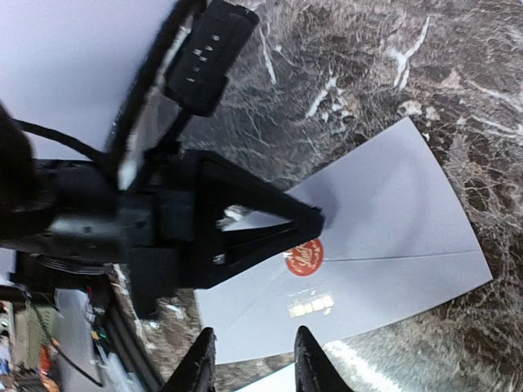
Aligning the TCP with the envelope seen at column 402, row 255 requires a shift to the right.
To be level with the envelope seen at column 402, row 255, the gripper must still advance 0.054 m.
